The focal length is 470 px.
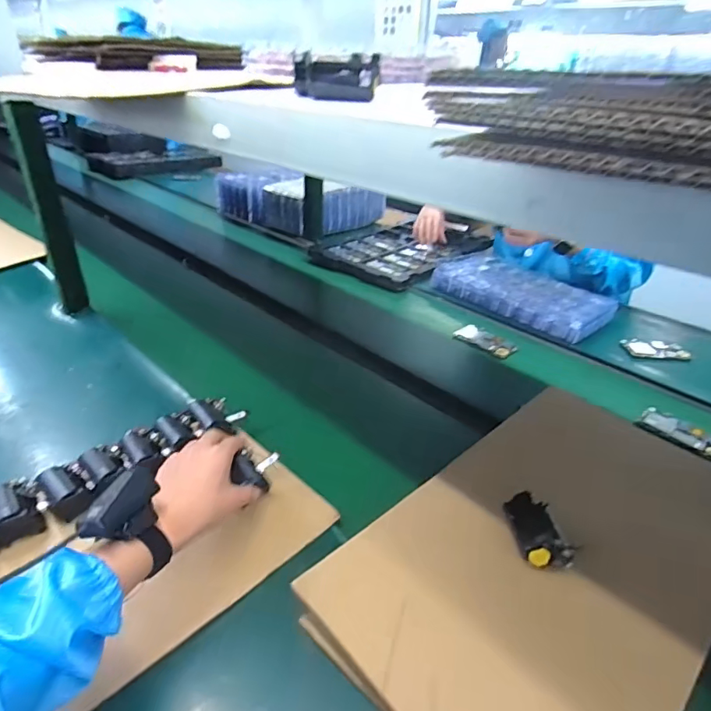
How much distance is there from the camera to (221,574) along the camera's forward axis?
53.0 centimetres

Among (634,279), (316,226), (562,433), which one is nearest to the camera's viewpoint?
(562,433)

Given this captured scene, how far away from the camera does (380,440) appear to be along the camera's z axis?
2.648 ft

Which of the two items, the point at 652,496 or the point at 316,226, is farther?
the point at 316,226

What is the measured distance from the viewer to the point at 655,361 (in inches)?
38.25

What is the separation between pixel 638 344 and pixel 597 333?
0.295ft

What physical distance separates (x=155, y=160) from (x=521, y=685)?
247.6 centimetres

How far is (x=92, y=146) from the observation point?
2271 millimetres

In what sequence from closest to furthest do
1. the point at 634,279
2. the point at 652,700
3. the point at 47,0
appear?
1. the point at 652,700
2. the point at 634,279
3. the point at 47,0

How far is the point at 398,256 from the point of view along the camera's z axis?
4.463 ft

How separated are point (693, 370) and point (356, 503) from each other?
1.156 m

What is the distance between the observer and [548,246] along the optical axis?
1350 millimetres

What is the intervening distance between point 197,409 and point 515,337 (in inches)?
28.61

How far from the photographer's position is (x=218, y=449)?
20.67 inches

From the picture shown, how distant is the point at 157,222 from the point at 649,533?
255.9 cm

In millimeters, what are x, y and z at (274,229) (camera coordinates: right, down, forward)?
(-255, -399, 1499)

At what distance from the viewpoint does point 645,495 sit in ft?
1.846

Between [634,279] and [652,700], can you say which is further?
[634,279]

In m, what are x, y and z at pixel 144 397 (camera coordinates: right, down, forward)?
(-0.355, 0.072, 0.797)

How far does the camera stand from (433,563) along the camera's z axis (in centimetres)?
50.1

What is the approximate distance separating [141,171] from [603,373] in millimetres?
2138

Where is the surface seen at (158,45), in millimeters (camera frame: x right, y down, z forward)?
(-391, -616, 941)

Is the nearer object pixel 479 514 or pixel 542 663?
pixel 542 663
